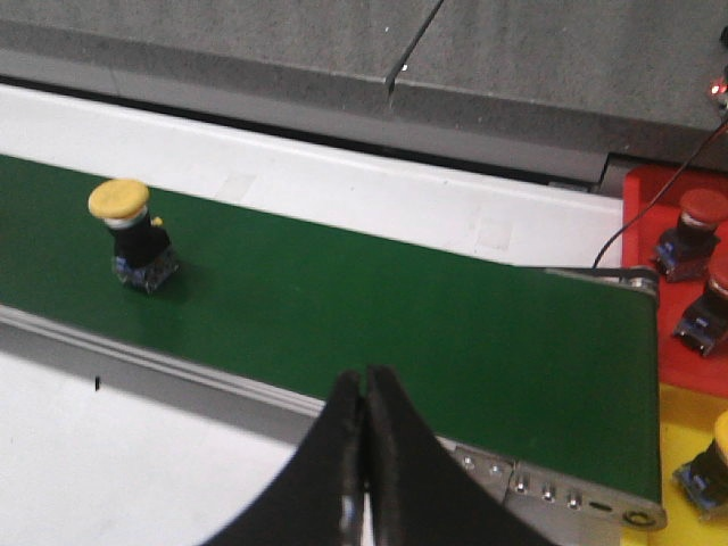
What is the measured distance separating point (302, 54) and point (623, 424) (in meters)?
0.47

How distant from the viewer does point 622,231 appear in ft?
1.65

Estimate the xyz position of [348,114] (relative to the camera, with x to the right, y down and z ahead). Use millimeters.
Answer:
(-13, -159, 613)

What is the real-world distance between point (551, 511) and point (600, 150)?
334mm

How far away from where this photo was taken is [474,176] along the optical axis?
1.983 feet

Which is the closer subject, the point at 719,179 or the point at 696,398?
the point at 696,398

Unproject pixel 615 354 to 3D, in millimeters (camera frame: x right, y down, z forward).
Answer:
(164, 61, 362)

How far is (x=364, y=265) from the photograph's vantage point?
16.57 inches

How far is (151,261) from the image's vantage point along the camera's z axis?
1.287 feet

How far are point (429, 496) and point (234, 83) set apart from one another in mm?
616

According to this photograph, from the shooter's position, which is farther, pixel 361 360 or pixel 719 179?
pixel 719 179

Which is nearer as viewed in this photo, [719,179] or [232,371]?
[232,371]

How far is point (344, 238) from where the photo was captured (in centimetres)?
44.1

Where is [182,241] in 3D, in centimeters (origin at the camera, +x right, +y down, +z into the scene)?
(-14.0, -1.4, 44.2)

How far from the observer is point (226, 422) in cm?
41.2

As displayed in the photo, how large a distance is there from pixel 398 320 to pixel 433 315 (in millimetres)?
25

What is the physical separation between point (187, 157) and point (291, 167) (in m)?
0.12

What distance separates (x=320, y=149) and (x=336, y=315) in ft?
1.00

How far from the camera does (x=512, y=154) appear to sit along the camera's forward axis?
58.6 cm

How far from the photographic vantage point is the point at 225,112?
0.67m

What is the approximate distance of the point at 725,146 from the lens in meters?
0.49

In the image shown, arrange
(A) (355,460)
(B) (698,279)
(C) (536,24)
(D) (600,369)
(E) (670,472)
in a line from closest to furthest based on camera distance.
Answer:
(A) (355,460) → (D) (600,369) → (E) (670,472) → (B) (698,279) → (C) (536,24)

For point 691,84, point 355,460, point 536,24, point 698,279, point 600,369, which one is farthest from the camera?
point 536,24
